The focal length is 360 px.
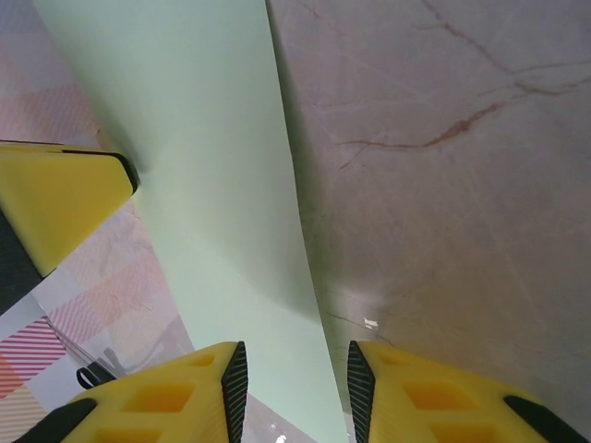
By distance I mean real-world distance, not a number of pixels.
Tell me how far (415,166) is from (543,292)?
30mm

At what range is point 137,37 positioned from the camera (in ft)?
0.319

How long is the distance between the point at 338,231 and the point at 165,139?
6.3 centimetres

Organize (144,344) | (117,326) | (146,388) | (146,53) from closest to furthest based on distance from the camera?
(146,388) → (146,53) → (144,344) → (117,326)

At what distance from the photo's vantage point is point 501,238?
0.061 m

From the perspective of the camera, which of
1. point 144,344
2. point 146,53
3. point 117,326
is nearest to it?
point 146,53

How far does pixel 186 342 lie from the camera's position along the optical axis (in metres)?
0.195

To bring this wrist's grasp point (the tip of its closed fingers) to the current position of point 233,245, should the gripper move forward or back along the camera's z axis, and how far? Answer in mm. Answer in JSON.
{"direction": "forward", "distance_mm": 24}

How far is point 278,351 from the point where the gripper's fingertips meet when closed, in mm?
42

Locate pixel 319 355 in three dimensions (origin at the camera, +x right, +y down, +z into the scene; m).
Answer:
(0.009, 0.043, 0.116)

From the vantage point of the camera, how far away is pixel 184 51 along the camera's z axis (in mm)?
88

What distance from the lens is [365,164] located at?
72 mm

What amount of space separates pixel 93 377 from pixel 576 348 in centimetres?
52.9

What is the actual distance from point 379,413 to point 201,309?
0.111 m

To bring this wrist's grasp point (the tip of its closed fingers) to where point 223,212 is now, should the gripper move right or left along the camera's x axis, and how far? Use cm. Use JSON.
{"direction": "left", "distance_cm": 2.2}

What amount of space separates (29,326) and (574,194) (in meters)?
0.765

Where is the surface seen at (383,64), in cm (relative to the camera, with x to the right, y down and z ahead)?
(1.5, -2.6, 6.0)

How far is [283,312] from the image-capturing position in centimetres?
11.7

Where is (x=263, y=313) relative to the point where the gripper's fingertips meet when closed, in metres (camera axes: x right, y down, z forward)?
(-0.011, -0.004, 0.033)

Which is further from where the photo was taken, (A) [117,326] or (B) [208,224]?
(A) [117,326]

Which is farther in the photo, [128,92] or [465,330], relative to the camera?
[128,92]

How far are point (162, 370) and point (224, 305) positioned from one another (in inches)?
2.71

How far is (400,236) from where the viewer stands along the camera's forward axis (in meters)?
0.074

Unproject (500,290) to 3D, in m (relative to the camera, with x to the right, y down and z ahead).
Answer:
(0.038, 0.012, 0.066)

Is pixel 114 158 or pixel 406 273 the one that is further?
pixel 114 158

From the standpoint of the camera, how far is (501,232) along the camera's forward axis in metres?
0.061

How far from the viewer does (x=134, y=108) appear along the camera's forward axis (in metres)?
0.116
